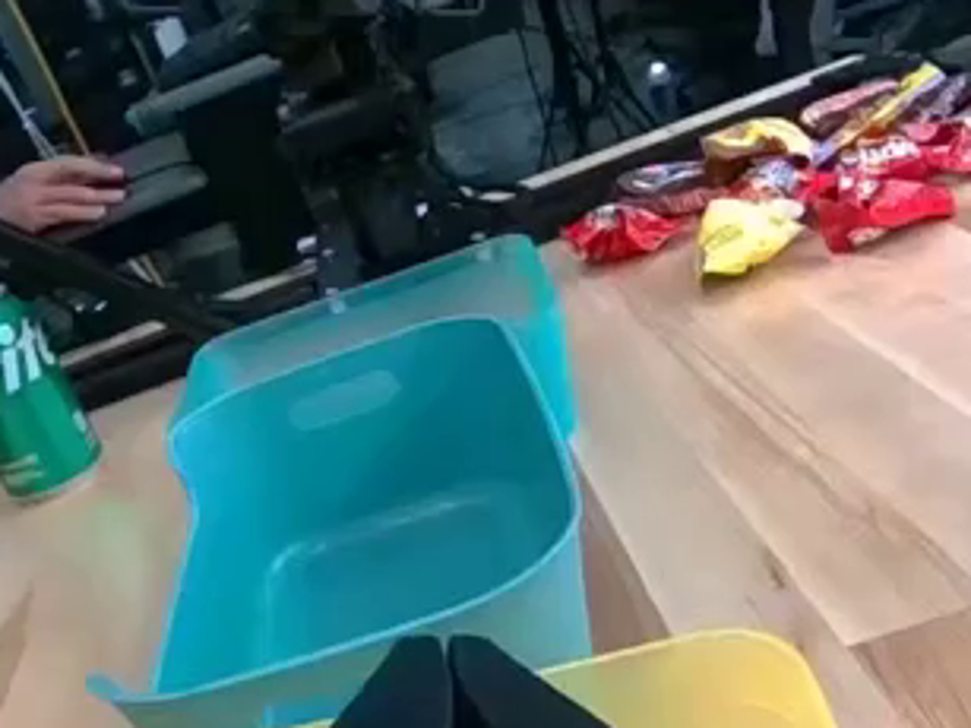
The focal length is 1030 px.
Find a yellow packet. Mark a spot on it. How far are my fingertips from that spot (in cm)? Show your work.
Where the fingertips would meet: pixel (457, 677), depth ≈ 10.9 cm
Yellow packet: pixel (751, 232), depth ≈ 54.3 cm
Forward = object depth − fingertip depth = 54.3 − 10.9 = 43.4 cm
Right of the fingertips ≈ 19.8 cm
Down from the fingertips ≈ -16.1 cm
Distance = √(forward² + right² + down²) = √(43.4² + 19.8² + (-16.1)²) = 50.3 cm
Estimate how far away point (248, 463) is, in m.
0.439
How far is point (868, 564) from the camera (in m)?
0.330
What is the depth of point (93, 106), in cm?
333.7
